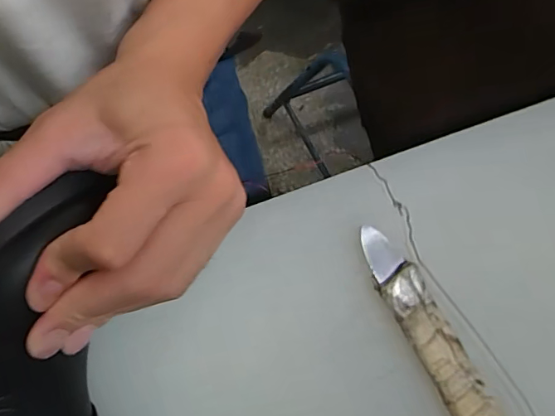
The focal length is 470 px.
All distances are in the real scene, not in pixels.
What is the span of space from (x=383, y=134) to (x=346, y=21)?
15.4cm

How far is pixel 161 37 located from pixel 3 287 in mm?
152

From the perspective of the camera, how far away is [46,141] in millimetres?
189

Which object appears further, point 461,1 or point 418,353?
point 461,1

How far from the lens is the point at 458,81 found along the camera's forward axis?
586 millimetres

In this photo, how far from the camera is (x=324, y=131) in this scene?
1164 mm

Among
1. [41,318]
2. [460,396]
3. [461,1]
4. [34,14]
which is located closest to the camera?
[41,318]

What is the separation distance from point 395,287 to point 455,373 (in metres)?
0.056

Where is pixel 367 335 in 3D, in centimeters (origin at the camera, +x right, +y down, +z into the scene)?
(5.0, 7.6, 30.5)

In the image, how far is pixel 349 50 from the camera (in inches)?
24.46

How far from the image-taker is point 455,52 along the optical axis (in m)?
0.576

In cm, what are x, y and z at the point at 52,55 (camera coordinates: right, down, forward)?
(-13.0, -8.9, 24.5)

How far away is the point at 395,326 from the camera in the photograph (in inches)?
11.81

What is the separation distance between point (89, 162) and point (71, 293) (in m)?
0.057

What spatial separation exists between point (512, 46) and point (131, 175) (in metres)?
0.488

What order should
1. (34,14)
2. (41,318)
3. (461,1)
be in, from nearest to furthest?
(41,318) → (34,14) → (461,1)

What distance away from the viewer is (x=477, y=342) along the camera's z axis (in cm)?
30.6

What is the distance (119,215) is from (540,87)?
48.2cm

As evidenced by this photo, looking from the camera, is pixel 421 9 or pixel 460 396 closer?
pixel 460 396

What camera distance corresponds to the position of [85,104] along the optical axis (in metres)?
0.195

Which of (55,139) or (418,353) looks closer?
(55,139)

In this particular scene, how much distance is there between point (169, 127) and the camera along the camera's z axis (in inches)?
7.31

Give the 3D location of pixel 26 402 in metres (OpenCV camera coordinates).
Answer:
(-0.117, 0.091, 0.204)
